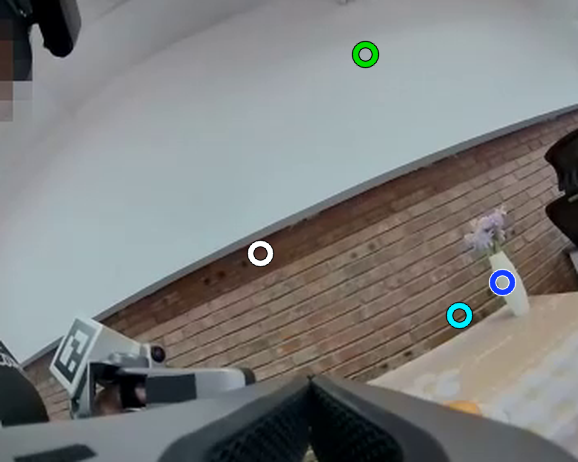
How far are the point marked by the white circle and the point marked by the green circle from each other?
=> Just about 1238 mm.
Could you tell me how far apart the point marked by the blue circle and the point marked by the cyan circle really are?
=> I'd say 329 mm.
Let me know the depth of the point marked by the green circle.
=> It's about 1200 mm away.
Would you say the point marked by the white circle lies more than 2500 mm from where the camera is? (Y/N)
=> N
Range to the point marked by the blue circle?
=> Approximately 599 mm.
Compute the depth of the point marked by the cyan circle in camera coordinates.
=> Maybe 858 mm.
